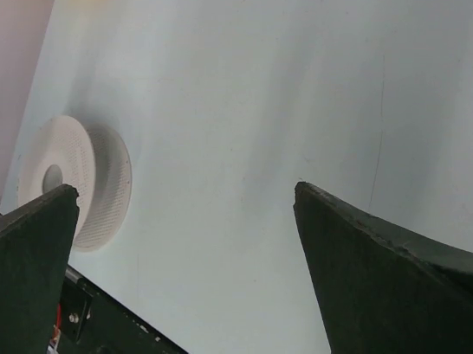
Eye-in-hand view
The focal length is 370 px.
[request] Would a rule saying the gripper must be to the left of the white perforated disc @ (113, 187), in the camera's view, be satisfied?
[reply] no
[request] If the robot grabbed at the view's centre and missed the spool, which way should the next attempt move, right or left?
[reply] left
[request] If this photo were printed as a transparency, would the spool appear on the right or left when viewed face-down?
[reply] right
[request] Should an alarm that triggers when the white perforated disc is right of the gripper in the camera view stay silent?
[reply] yes
